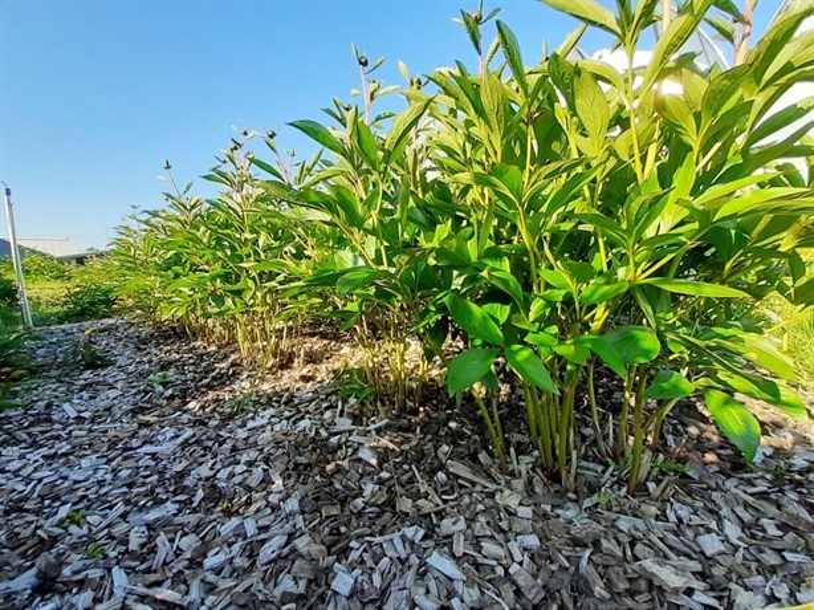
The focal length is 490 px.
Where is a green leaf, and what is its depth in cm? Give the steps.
Position in the image: (695, 288)
Endpoints: (639, 280), (748, 296)
Size in the image = √((748 − 639)² + (296 − 280)²) = 110 px
Actual size ≈ 9.8 cm
Depth = focal length × actual size ÷ size in the image = 490 × 9.8 ÷ 110 = 43.7 cm
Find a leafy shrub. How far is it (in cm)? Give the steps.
Position in the image: (86, 304)
Endpoints: (57, 313), (114, 295)
Size in the image = √((114 − 57)² + (313 − 295)²) = 60 px
Actual size ≈ 34.9 cm
Depth = focal length × actual size ÷ size in the image = 490 × 34.9 ÷ 60 = 285.0 cm
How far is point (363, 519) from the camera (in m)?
0.634
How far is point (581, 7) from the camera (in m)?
0.461
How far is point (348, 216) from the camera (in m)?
0.585
